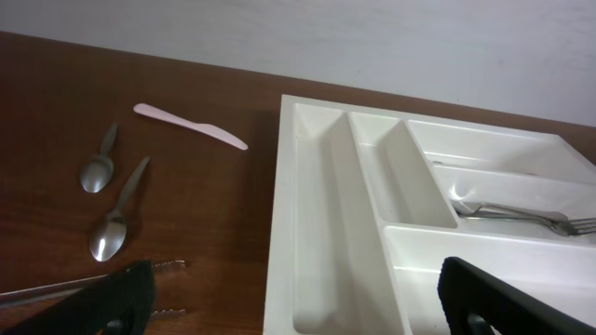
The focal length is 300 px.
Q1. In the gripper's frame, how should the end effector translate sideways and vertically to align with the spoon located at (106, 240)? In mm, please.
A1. Shift 161 mm to the left and 92 mm down.

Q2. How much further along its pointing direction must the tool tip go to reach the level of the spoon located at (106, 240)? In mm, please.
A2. 127 mm along the approach axis.

